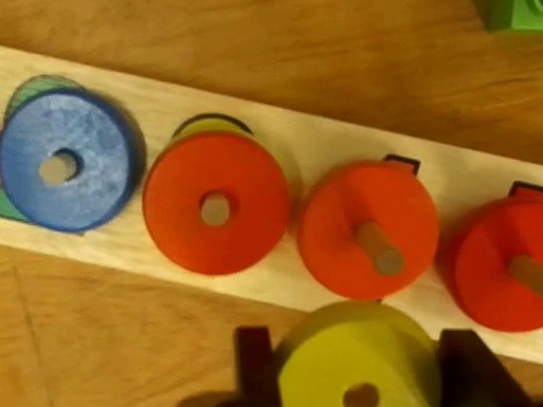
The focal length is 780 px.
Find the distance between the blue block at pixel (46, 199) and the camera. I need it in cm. 21.1 cm, roughly.
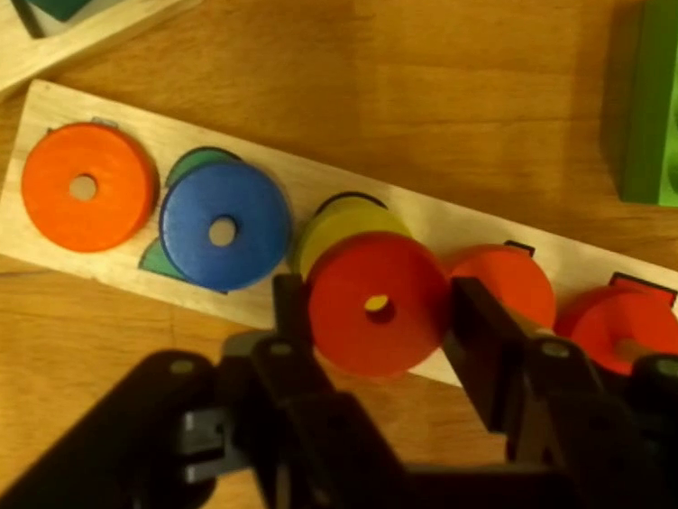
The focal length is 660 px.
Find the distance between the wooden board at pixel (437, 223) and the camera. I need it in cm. 21.3 cm, roughly.
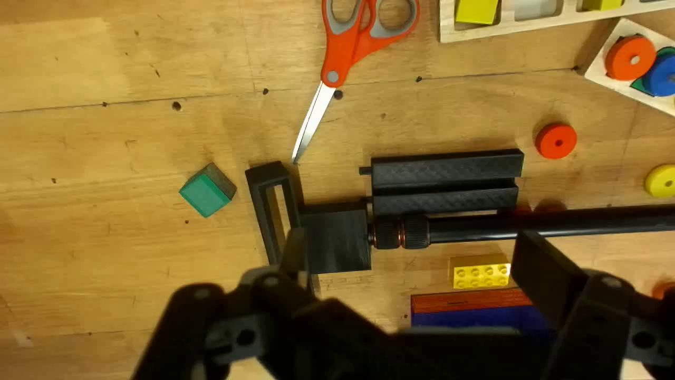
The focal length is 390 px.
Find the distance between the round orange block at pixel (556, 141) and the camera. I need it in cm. 38.2 cm, roughly.
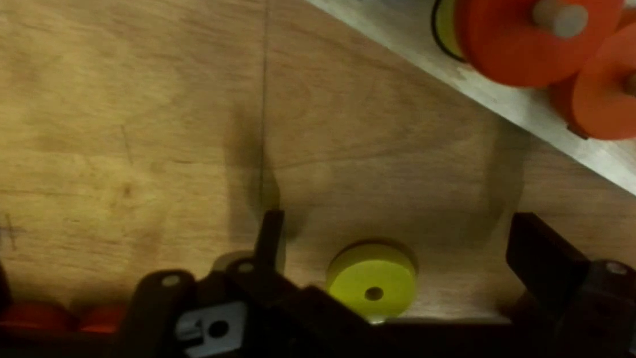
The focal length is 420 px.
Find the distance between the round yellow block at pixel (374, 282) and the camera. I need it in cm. 17.0 cm, roughly.
